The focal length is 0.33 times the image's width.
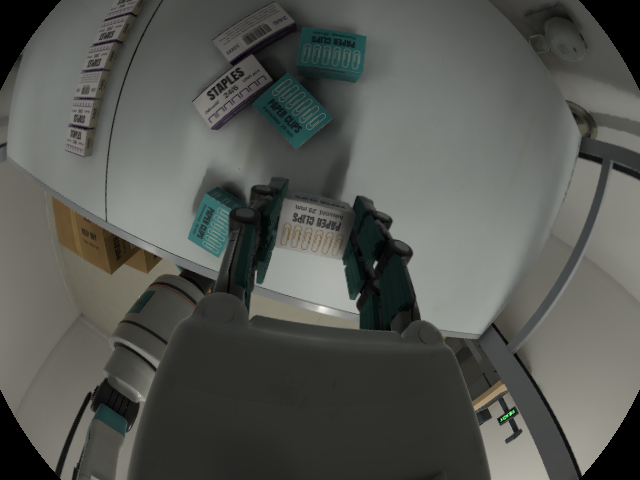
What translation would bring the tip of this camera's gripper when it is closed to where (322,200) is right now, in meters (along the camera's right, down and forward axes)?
(0.005, -0.021, 0.012)

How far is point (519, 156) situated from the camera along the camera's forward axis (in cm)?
18.2

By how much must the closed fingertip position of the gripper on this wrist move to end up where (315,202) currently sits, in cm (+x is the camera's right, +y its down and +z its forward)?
(0.0, -1.7, 0.1)

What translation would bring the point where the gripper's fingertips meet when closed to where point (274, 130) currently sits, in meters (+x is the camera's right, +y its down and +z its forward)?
(-0.038, -0.090, 0.024)

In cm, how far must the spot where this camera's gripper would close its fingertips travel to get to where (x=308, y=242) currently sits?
1.4

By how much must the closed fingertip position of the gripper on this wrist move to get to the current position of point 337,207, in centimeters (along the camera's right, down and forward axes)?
(1.5, -1.4, 0.4)

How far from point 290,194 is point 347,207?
44 millimetres

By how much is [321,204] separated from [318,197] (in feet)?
0.064

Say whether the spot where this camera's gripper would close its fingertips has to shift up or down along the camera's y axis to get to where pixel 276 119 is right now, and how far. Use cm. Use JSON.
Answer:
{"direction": "up", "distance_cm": 8.3}

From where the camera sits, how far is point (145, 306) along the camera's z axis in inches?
19.40

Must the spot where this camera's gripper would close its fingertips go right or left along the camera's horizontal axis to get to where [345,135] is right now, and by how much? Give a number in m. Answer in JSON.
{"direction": "right", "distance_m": 0.026}

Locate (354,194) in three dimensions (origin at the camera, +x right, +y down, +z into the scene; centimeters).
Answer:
(3.4, -4.4, 20.2)

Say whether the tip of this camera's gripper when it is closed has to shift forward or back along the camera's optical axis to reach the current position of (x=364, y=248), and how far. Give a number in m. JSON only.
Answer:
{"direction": "back", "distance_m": 0.027}

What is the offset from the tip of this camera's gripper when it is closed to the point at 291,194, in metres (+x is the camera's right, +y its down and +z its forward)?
(-0.018, -0.024, 0.006)

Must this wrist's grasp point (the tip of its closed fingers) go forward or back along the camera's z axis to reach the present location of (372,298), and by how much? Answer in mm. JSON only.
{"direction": "back", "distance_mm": 40}

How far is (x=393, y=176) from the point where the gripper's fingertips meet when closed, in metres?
0.104

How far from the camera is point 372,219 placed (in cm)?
12.5

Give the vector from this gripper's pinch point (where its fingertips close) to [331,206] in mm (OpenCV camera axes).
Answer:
(11, -15, 2)

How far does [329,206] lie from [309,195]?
2.4cm

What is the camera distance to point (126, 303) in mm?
1414
